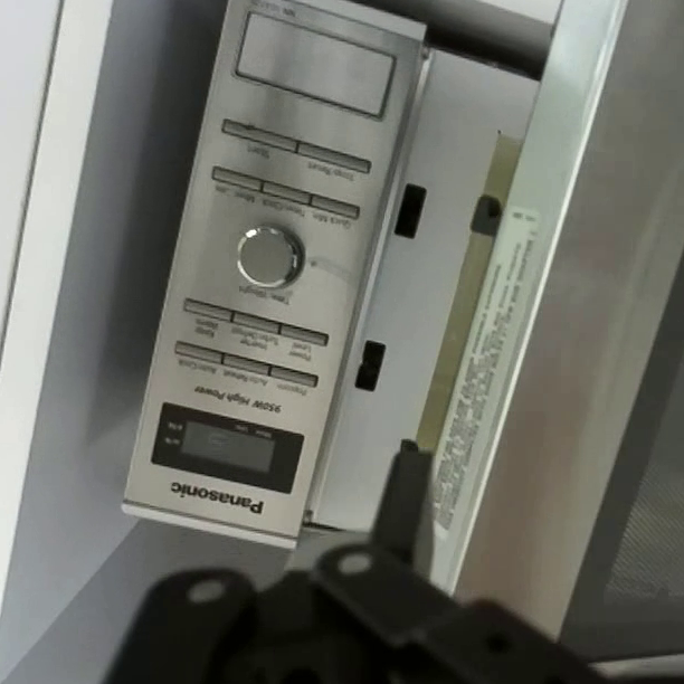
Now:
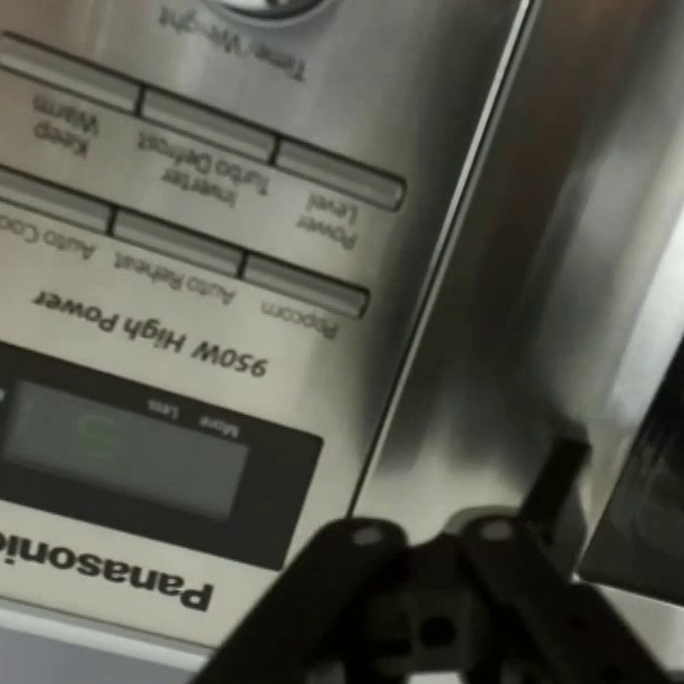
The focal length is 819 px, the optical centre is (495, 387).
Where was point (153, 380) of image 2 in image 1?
[238, 417]
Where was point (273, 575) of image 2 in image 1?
[287, 495]
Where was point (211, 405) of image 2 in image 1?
[260, 425]
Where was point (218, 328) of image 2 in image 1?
[261, 395]
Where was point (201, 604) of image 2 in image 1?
[258, 510]
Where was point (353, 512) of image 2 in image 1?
[317, 465]
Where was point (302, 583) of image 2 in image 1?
on the gripper
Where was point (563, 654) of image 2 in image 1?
on the gripper
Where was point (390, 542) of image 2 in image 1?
on the gripper
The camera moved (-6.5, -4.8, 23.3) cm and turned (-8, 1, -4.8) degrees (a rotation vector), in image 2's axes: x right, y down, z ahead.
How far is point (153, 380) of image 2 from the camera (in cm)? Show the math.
Match in image 1: (238, 417)
Lens distortion: small
Without the rotation = (238, 417) rotated by (8, -1, 4.8) degrees = (224, 280)
Disparity in y = 280 − 380 = -100 px
Pixels from centre = 280 − 387 = -107 px
Depth = (focal length × move down − pixels from centre × move ahead) / disparity = (819 × (-4.8) − (-107) × 23.3) / (-100) = (-3931.2 − (-2493.1)) / (-100) = -1438.1 / (-100) = 14.4 cm
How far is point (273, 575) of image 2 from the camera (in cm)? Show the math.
Match in image 1: (287, 495)
Lens distortion: small
Without the rotation = (287, 495) rotated by (8, -1, 4.8) degrees = (270, 362)
Disparity in y = 362 − 575 = -213 px
Pixels from centre = 362 − 387 = -25 px
Depth = (focal length × move down − pixels from centre × move ahead) / disparity = (819 × (-4.8) − (-25) × 23.3) / (-213) = (-3931.2 − (-582.5)) / (-213) = -3348.7 / (-213) = 15.7 cm
